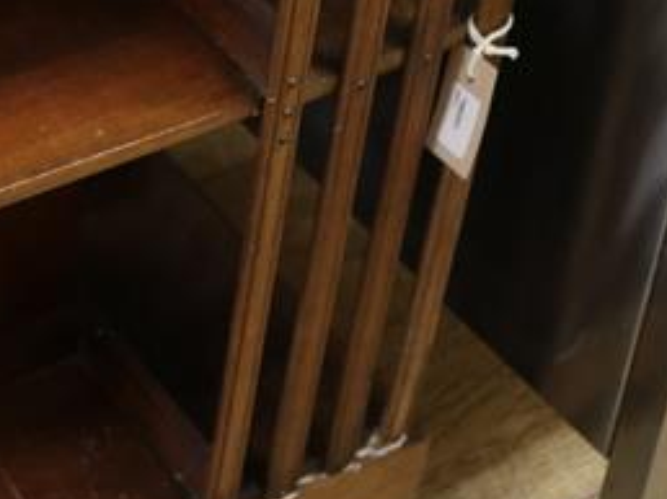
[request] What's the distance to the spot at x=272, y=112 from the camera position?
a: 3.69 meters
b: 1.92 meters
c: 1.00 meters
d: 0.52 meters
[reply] b
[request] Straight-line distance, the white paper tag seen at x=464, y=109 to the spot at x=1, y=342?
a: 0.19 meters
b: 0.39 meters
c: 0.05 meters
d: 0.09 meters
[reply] b
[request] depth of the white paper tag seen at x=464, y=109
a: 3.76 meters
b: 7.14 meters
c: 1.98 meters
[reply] c
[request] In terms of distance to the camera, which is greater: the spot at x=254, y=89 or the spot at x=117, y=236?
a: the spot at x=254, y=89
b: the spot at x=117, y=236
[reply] b
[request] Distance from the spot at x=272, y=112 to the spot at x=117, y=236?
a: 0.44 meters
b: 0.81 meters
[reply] a
